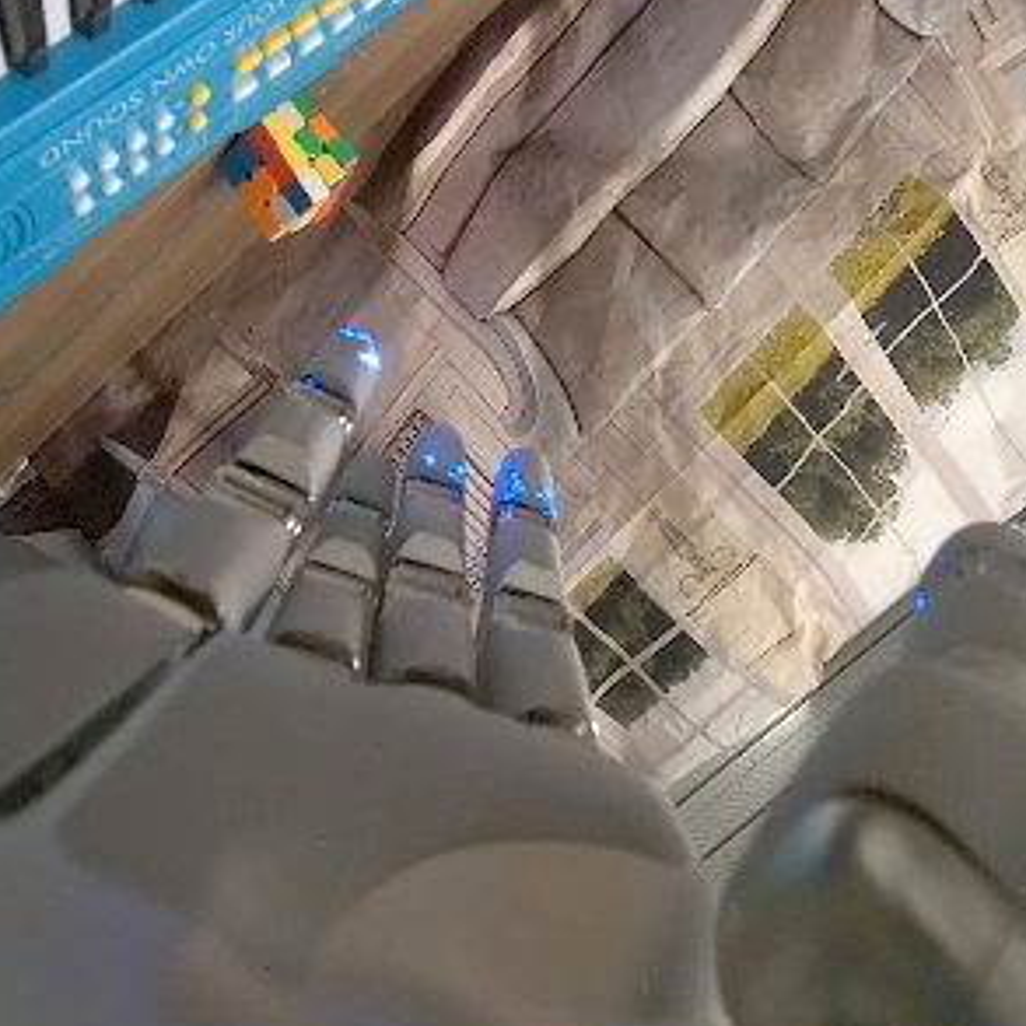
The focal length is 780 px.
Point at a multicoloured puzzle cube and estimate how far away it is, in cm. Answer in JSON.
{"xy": [288, 162], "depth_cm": 48.6}
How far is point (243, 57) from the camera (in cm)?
25.5
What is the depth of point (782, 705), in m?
1.011
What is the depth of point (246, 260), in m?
0.812
